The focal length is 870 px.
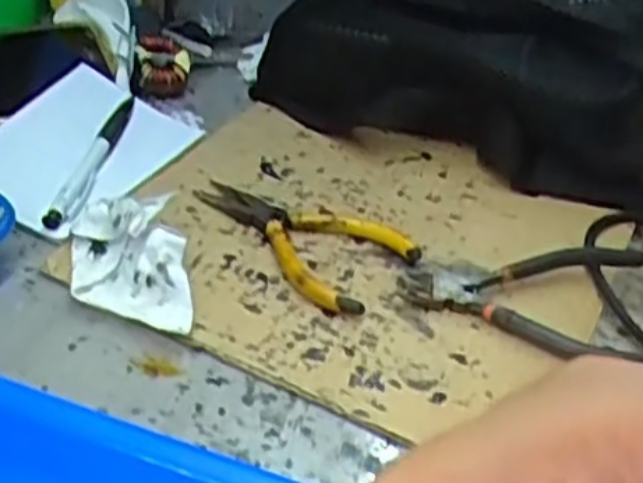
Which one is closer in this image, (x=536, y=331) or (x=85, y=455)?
(x=85, y=455)

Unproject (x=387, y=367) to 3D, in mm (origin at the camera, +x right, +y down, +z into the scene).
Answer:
(30, 58, 401)

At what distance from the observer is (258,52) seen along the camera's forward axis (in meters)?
0.64

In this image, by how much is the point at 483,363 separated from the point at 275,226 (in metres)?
0.13

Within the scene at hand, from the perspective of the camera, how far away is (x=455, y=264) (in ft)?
1.52

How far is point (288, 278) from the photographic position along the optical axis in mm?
440

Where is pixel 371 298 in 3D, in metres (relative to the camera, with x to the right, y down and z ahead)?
(0.025, 0.028, 0.437)

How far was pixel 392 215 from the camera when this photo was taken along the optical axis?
0.49 metres

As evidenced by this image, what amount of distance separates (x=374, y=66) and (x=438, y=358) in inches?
8.64

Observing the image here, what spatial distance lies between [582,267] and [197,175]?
0.732ft

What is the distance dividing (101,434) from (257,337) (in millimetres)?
100

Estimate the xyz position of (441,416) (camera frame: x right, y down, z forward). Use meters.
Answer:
(0.053, 0.077, 0.382)

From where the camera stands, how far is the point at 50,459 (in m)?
0.33

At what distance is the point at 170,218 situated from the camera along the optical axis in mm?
483

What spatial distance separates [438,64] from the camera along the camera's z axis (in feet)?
1.75

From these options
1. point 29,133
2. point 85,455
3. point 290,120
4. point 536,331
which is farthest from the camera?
point 290,120

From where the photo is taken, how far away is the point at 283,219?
47.1 centimetres

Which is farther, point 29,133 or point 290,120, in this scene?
point 290,120

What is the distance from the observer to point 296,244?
1.532 ft

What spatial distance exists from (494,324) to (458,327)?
0.02 metres

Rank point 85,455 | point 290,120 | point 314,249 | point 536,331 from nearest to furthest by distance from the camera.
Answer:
point 85,455, point 536,331, point 314,249, point 290,120

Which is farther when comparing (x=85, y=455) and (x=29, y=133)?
(x=29, y=133)

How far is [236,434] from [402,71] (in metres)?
0.27
